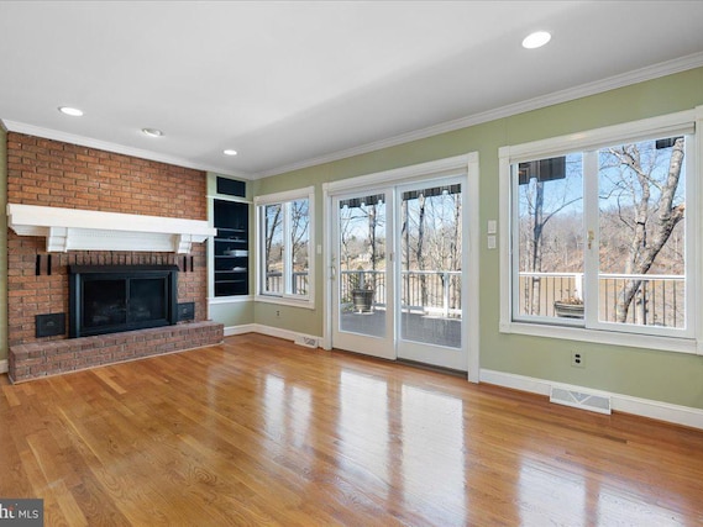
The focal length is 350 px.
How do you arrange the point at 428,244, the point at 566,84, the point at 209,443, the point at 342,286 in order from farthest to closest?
the point at 342,286 → the point at 428,244 → the point at 566,84 → the point at 209,443

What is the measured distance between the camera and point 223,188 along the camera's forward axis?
551cm

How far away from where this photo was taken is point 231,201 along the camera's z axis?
5674 millimetres

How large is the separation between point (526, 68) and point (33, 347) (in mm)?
5176

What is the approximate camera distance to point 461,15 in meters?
2.01

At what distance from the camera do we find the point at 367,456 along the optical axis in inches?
84.5

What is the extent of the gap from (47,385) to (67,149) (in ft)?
8.45

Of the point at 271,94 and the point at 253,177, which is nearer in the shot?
the point at 271,94

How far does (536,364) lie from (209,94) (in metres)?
3.66

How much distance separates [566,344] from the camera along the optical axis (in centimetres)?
295

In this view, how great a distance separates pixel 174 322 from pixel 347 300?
242 centimetres

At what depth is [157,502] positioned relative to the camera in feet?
5.70

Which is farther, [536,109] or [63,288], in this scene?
[63,288]

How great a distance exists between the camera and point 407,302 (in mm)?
4138

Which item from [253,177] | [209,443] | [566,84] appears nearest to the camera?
[209,443]

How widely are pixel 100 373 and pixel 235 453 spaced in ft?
8.11

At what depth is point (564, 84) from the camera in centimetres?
280

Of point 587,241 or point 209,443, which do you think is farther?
point 587,241

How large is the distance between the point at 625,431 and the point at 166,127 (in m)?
4.82

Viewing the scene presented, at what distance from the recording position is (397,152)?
407 cm

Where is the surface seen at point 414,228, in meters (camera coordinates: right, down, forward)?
(0.72, -0.40, 4.08)

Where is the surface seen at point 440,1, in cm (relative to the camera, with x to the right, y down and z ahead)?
(48, -142, 191)

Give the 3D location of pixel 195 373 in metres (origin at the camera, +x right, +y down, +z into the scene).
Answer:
(-1.64, 1.15, 3.74)
